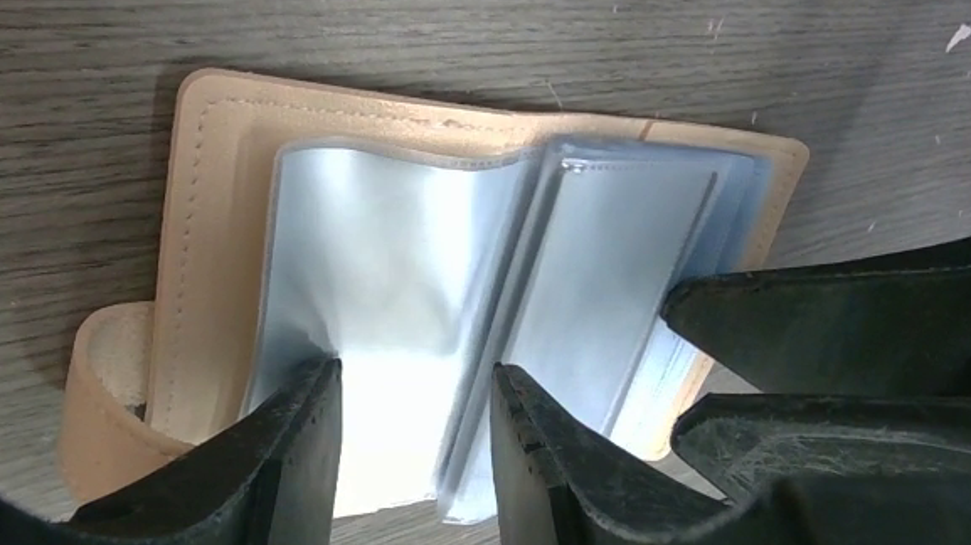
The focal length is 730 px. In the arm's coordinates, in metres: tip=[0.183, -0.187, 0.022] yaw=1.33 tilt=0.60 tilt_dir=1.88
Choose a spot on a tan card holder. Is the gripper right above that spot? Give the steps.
Tan card holder: pixel (159, 355)
Going straight down, the gripper lands at: (400, 360)
Error right in the image ≈ -0.046 m
Error up in the image ≈ 0.018 m
Image right, in the arm's axes = (cos(yaw), sin(yaw)) = (cos(1.33), sin(1.33)) = (0.238, 0.971)
Image up, in the arm's axes = (-sin(yaw), cos(yaw)) = (-0.971, 0.238)
Move = error right × image right + error up × image up = -0.046 × (0.238, 0.971) + 0.018 × (-0.971, 0.238) = (-0.028, -0.040) m
Goal = tip + move = (0.183, -0.187) + (-0.028, -0.040) = (0.155, -0.227) m
Length of the move = √((-0.028)² + (-0.040)²) = 0.049 m
Lined up (within 0.02 m)? 0.049 ≥ 0.02, so no
